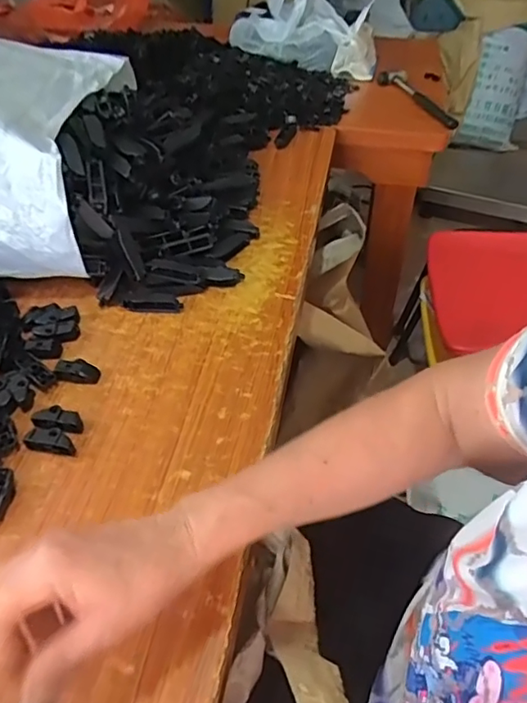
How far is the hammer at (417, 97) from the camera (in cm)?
100.6
